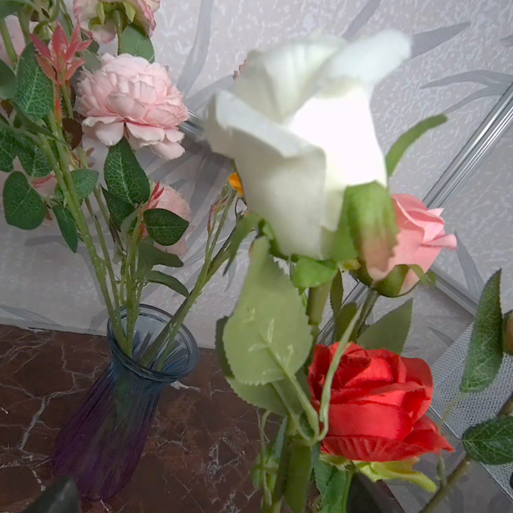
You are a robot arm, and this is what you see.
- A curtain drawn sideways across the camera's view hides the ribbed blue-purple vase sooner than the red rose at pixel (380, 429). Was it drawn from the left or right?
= left
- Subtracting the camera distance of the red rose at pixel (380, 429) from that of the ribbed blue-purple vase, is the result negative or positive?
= positive
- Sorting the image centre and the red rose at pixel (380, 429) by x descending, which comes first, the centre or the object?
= the object
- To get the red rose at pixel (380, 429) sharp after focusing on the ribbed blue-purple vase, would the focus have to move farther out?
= no
